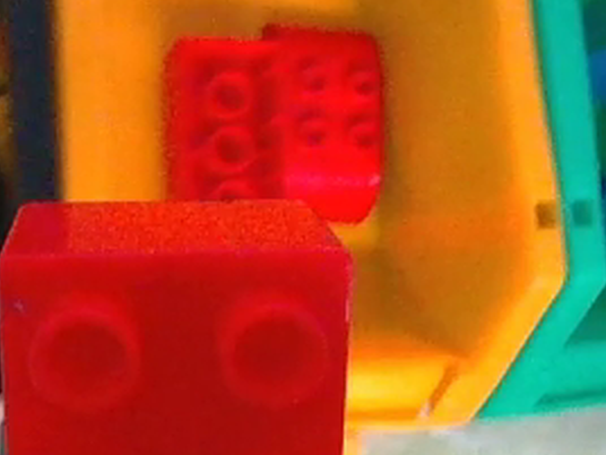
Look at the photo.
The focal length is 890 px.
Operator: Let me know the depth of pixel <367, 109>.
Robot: 27.7 centimetres
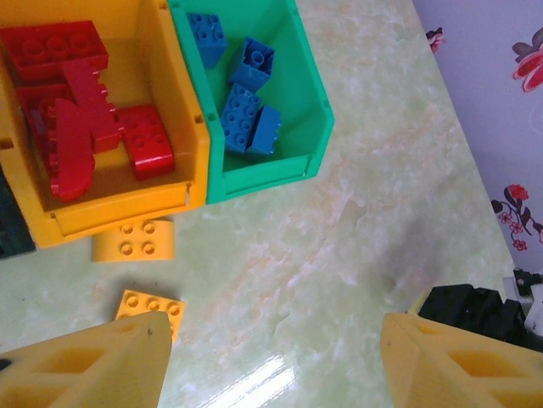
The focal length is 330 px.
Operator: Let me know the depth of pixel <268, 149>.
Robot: 31.4 centimetres
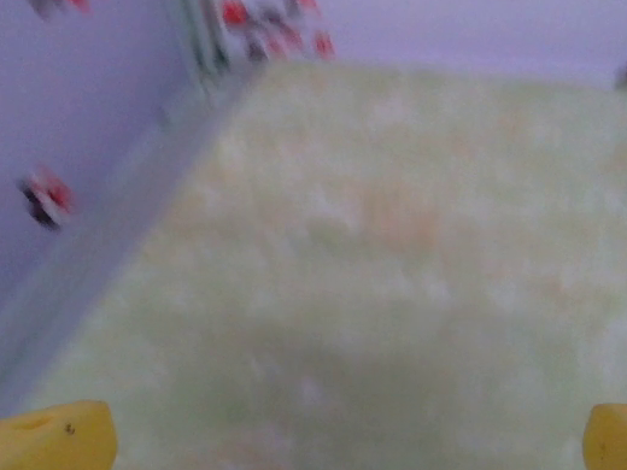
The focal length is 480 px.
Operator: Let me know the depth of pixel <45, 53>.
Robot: 33.1 centimetres
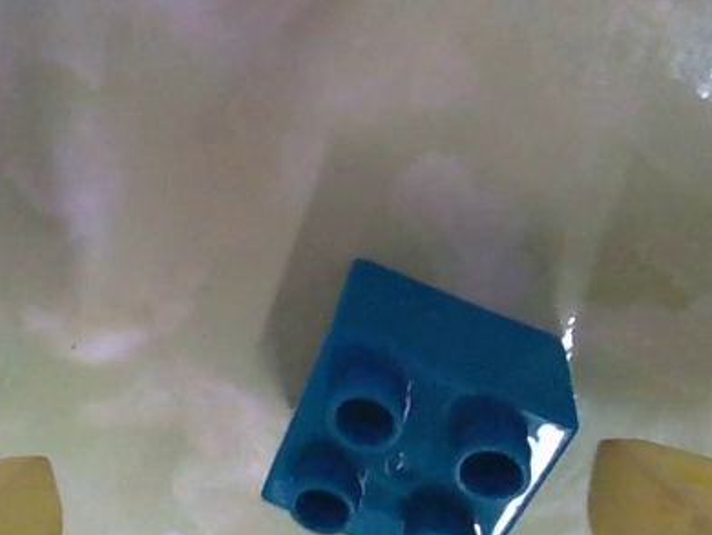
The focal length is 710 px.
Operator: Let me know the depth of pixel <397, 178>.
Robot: 9.6 centimetres
